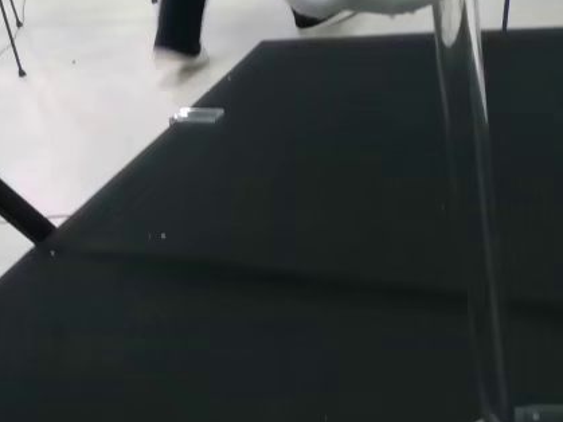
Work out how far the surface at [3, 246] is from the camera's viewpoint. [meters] 2.06m
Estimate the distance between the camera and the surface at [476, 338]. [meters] 0.39m
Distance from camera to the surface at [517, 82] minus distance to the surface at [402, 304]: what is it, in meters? 0.18m
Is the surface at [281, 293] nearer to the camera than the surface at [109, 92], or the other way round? the surface at [281, 293]
